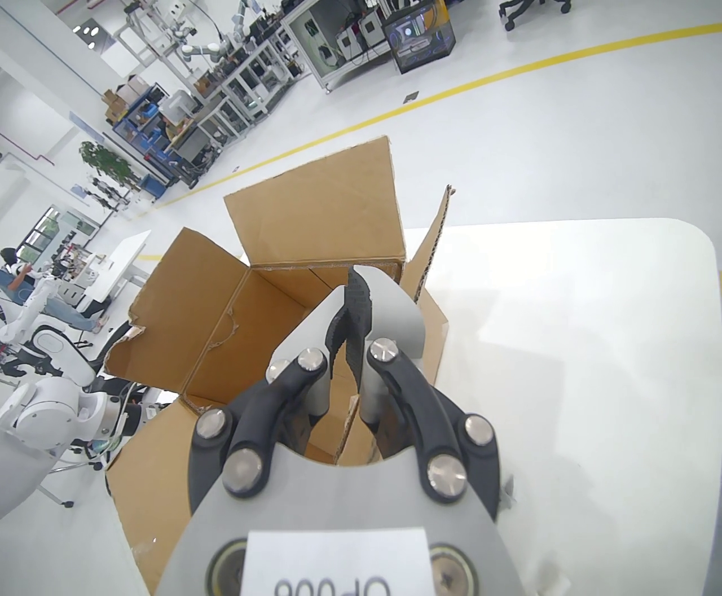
(1) What is the distance between point 421,65 and point 286,23, measured point to point?
a: 1.6 m
b: 1.0 m
c: 0.6 m
Solution: a: 1.6 m
(2) Quick one: how much further out is point 286,23 than point 546,29?
a: 1.1 m
b: 0.7 m
Solution: a: 1.1 m
(3) Range to point 109,258?
a: 2.0 m
b: 1.0 m
Solution: a: 2.0 m
(4) Given point 609,441 and point 199,266, return the one farther from the camera.
a: point 199,266
b: point 609,441
Solution: a: point 199,266
(5) Guess how far point 212,163 is from the lens.
a: 2.0 m
b: 9.4 m
c: 4.4 m
Solution: c: 4.4 m
